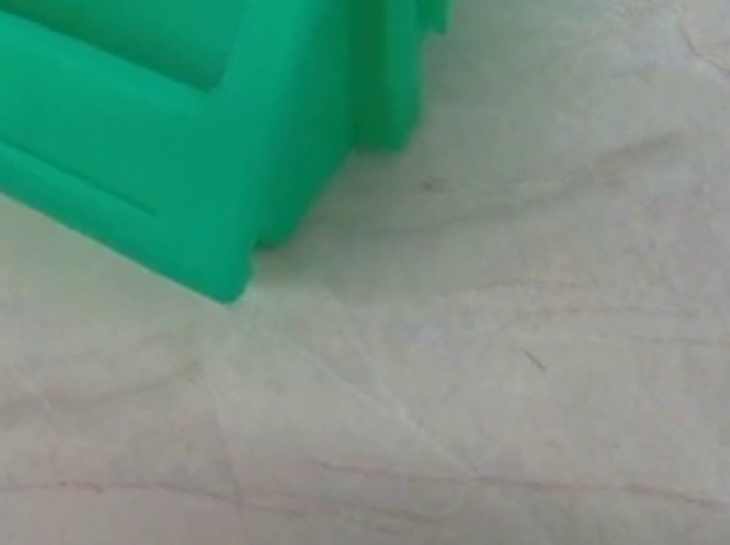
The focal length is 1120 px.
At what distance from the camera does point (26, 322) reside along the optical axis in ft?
0.641

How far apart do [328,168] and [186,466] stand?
59 mm

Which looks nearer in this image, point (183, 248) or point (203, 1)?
point (183, 248)

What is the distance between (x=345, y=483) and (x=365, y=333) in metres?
0.027

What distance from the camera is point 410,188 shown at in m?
0.209

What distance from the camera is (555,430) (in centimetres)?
18.0

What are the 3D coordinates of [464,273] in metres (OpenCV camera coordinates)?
(0.017, 0.000, 0.198)

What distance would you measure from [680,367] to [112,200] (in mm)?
93

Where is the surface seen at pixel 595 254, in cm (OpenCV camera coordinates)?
(3.8, -0.4, 19.9)

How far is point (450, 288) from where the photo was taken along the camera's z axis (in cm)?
19.6

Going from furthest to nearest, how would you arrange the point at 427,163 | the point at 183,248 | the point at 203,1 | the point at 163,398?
the point at 203,1 → the point at 427,163 → the point at 163,398 → the point at 183,248

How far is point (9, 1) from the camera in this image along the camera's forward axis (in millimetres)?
240

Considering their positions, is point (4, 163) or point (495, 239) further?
point (495, 239)

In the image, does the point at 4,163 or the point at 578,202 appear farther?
the point at 578,202

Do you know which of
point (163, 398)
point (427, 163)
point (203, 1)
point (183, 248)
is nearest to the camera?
point (183, 248)

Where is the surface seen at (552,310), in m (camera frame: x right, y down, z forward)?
(0.030, 0.006, 0.193)

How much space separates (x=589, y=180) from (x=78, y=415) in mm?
100

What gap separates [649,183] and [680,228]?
11mm

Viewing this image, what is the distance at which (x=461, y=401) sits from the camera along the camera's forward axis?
7.23 inches

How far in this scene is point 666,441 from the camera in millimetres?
179

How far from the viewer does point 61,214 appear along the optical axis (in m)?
0.175

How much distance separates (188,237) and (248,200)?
0.011 meters

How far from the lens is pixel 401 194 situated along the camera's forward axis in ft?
0.683
